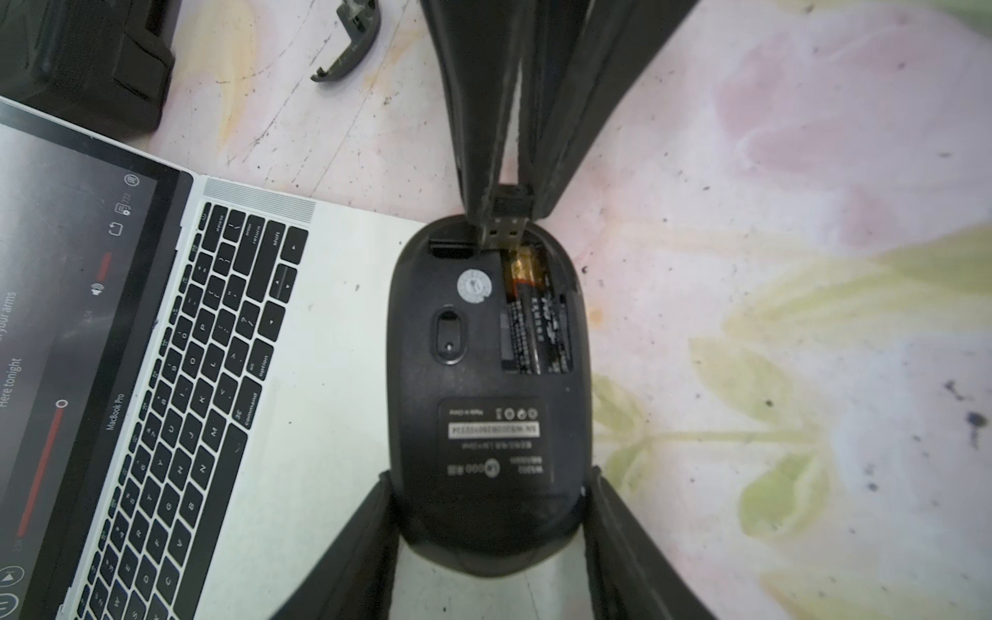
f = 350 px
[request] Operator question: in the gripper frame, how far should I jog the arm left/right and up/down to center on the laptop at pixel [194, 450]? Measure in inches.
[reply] left: 6.3 inches, down: 2.5 inches
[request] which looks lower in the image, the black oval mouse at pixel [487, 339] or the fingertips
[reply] the fingertips
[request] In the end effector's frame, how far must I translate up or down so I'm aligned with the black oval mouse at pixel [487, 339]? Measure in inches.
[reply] up: 1.5 inches
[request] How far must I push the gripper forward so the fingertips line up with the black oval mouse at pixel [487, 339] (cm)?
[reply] ~1.6 centimetres
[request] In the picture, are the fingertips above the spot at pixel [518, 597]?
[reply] yes
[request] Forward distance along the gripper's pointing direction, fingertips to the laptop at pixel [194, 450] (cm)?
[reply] ~7.1 centimetres
